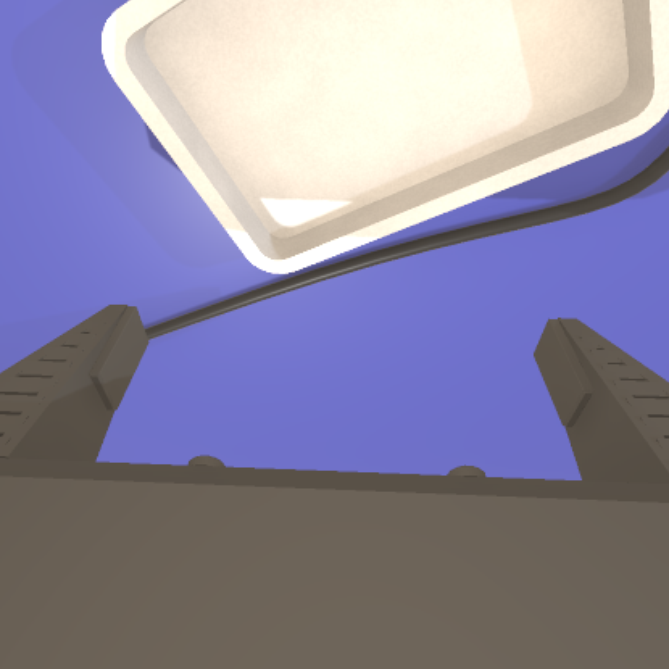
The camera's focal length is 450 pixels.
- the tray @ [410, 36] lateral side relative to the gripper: right
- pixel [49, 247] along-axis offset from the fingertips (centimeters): 5
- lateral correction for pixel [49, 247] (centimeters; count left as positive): 10
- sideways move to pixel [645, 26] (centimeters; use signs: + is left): -7
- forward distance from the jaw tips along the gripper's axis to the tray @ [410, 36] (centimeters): 5
